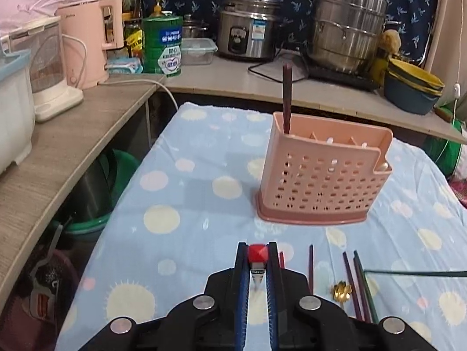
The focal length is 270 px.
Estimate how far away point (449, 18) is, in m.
0.84
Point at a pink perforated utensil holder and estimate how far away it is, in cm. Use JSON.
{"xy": [326, 172], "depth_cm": 34.1}
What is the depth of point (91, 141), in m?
0.42
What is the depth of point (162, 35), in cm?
65.7
